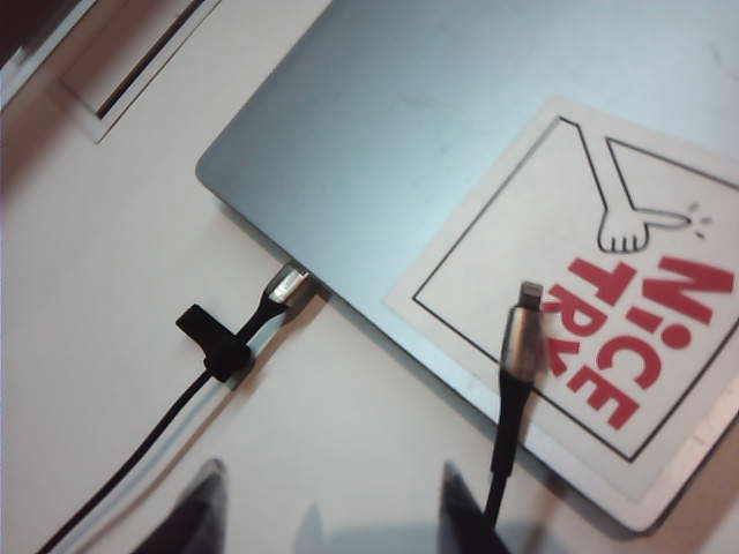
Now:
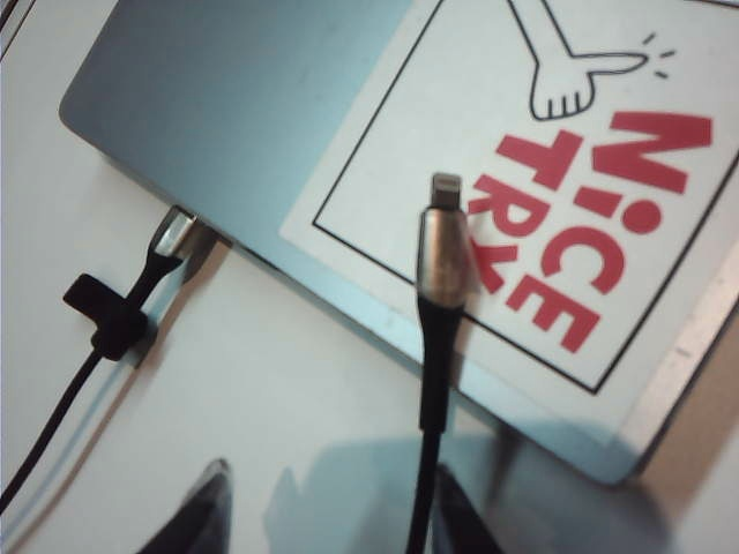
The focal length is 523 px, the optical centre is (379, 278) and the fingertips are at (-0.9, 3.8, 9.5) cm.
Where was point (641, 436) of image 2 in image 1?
[663, 497]
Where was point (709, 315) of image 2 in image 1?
[720, 416]
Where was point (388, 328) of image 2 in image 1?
[469, 390]
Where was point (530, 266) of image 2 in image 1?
[588, 359]
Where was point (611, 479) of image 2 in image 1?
[637, 527]
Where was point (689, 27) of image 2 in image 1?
[723, 204]
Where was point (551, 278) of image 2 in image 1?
[604, 371]
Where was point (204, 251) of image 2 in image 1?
[305, 301]
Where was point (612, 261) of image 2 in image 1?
[651, 366]
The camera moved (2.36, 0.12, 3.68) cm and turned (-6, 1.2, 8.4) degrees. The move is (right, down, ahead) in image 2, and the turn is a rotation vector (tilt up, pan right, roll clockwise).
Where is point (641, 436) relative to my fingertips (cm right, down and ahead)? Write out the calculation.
Match in image 1: (663, 497)
Lens distortion: small
With the camera's turn undone = (663, 497) rotated by (6, -1.2, -8.4) degrees = (664, 393)
Shift in y = 393 - 436 = -43 px
Pixels from centre = 393 - 278 = 115 px
Depth = (focal length * move down - pixels from centre * move ahead) / shift = (523 * 0.12 - 115 * 3.68) / (-43) = (62.76 - 423.2) / (-43) = -360.44 / (-43) = 8.4 cm
Right of the camera = (x - centre x) * depth / focal length = (641 - 379) * 8.4 / 523 = 4.2 cm
Down from the camera = (y - centre y) * depth / focal length = (436 - 278) * 8.4 / 523 = 2.5 cm
From the fingertips = (right, down, depth) - fingertips = (4.2, 2.5, 8.4) - (-0.9, 3.8, 9.5) = (5.1, -1.3, -1.1) cm
Between the fingers? no
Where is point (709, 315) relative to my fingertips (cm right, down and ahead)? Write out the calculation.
Match in image 1: (720, 416)
Lens distortion: small
With the camera's turn undone = (720, 416) rotated by (6, -1.2, -8.4) degrees = (711, 309)
Shift in y = 309 - 315 = -6 px, too small to triangulate
Depth ~ 8.7 cm
Right of the camera = (x - centre x) * depth / focal length = (709 - 379) * 8.7 / 523 = 5.5 cm
Down from the camera = (y - centre y) * depth / focal length = (315 - 278) * 8.7 / 523 = 0.6 cm
From the fingertips = (right, down, depth) - fingertips = (5.5, 0.6, 8.7) - (-0.9, 3.8, 9.5) = (6.4, -3.2, -0.8) cm
Between the fingers? no
